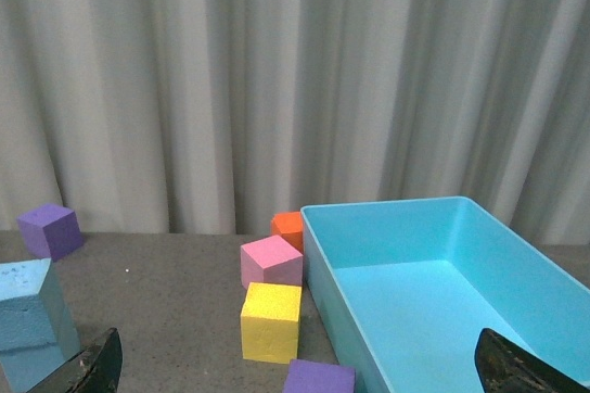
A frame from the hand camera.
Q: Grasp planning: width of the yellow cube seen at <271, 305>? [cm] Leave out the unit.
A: 5.8
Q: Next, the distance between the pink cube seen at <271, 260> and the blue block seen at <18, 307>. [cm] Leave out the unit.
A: 27.6
